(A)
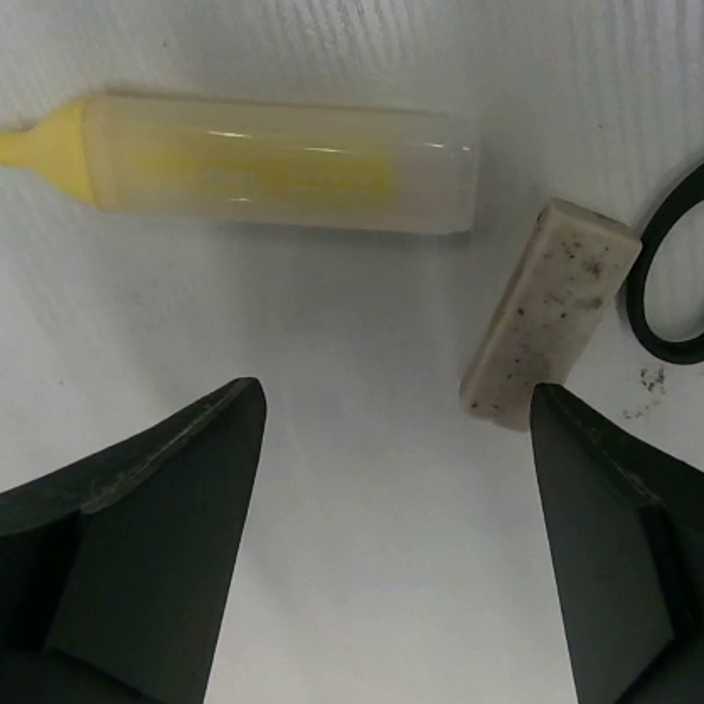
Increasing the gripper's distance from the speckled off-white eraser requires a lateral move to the left.
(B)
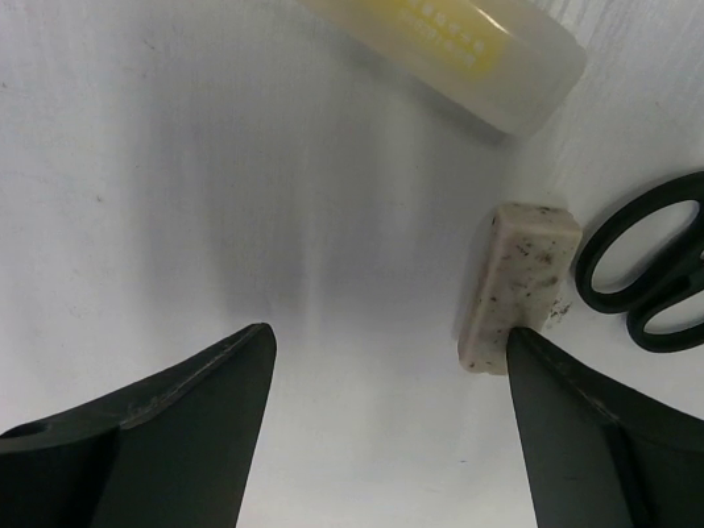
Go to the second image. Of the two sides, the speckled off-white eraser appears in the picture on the right.
